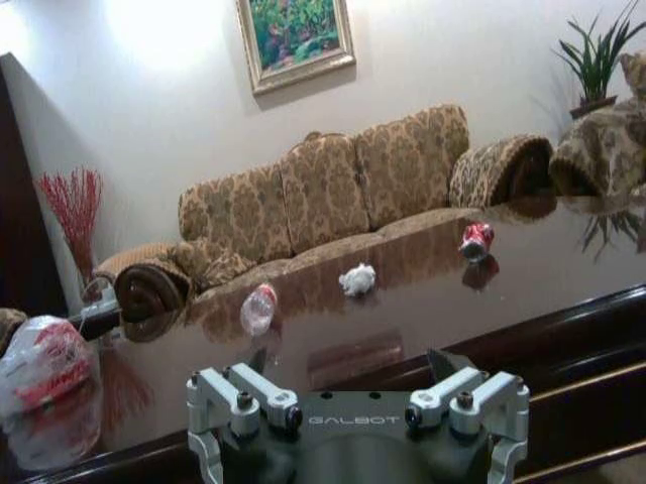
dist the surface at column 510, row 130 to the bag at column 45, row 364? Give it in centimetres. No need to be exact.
It's about 276 cm.

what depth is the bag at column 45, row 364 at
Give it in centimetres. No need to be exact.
It's 66 cm away.

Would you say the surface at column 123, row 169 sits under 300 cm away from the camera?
yes

